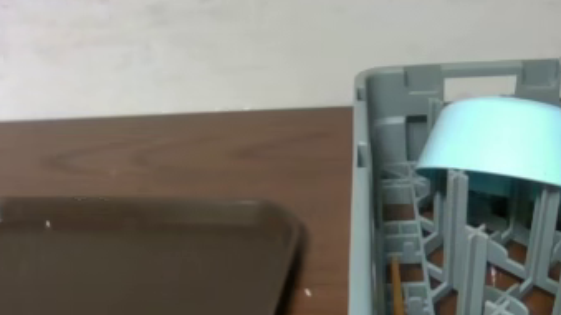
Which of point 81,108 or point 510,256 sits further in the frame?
point 81,108

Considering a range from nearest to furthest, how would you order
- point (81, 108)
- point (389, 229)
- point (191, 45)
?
point (389, 229) → point (191, 45) → point (81, 108)

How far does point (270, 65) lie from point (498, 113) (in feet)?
1.131

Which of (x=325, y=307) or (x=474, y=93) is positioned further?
(x=474, y=93)

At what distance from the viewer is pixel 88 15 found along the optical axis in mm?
607

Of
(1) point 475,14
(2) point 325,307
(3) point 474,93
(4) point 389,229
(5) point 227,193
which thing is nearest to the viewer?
(2) point 325,307

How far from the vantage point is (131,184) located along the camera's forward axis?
1.695ft

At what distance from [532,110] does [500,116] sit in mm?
18

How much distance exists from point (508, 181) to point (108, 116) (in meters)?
0.472

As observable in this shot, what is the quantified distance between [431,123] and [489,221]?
93 millimetres

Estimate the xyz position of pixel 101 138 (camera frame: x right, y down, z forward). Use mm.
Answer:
(-187, -19, 616)

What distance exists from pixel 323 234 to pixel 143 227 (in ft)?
0.474

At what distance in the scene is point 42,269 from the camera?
1.359 feet

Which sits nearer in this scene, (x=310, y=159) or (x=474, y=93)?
(x=474, y=93)

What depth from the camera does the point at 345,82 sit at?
603 mm

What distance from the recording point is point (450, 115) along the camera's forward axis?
321mm

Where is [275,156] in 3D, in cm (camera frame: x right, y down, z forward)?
(-0.2, 0.0, 53.0)

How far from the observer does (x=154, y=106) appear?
0.649m

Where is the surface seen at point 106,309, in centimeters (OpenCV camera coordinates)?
(-11.1, 10.0, 36.6)

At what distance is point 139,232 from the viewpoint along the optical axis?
442 millimetres

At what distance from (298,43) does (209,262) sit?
28.5cm

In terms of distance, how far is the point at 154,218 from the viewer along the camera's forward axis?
1.489ft

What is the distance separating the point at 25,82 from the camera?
65.8 centimetres
